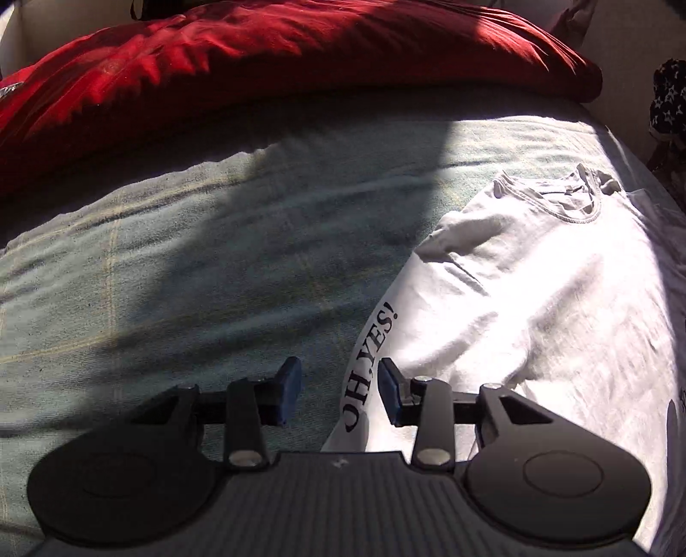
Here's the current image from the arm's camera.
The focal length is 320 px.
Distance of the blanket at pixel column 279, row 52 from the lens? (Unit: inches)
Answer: 12.4
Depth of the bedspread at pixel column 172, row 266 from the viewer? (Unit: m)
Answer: 0.230
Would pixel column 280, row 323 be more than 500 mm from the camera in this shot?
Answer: Nope
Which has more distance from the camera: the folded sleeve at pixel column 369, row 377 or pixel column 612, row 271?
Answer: pixel column 612, row 271
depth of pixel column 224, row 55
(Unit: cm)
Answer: 30.0
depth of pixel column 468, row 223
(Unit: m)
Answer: 0.258
